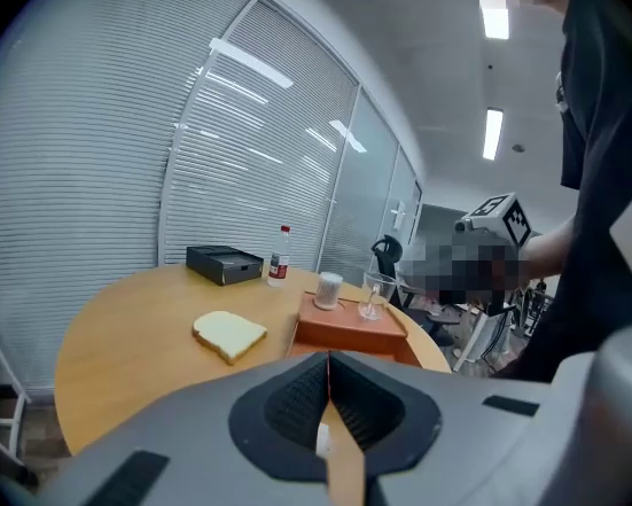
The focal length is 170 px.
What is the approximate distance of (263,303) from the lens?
0.49 metres

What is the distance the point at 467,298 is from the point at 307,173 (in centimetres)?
118.0

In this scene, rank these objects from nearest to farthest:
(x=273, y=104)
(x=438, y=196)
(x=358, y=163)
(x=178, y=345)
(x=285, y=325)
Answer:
(x=178, y=345)
(x=285, y=325)
(x=273, y=104)
(x=358, y=163)
(x=438, y=196)

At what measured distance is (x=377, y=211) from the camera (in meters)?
2.01

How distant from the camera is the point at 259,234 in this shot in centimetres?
103.0

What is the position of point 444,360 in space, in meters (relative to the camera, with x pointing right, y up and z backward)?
(0.331, -0.278, -0.332)

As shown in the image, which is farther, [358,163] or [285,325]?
[358,163]

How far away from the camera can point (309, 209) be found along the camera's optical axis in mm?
1254

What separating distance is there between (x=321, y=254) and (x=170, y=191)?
3.729 ft

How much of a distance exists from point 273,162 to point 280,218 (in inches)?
13.78

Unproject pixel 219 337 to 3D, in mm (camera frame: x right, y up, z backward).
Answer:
(-180, -155, -277)

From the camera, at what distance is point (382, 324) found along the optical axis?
0.36 meters

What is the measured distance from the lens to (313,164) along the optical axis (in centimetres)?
116.8

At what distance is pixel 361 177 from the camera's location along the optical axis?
1.60 meters

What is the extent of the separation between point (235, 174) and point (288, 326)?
0.82 m

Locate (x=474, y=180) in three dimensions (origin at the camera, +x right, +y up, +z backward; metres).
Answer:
(3.243, 1.553, -2.649)

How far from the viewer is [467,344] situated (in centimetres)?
106.5

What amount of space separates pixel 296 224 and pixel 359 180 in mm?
846

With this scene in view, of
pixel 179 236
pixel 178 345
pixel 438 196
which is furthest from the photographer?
pixel 438 196

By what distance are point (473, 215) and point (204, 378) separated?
473mm

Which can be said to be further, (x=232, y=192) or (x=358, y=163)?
(x=358, y=163)

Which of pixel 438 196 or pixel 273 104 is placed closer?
pixel 273 104

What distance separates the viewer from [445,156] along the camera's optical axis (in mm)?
2878
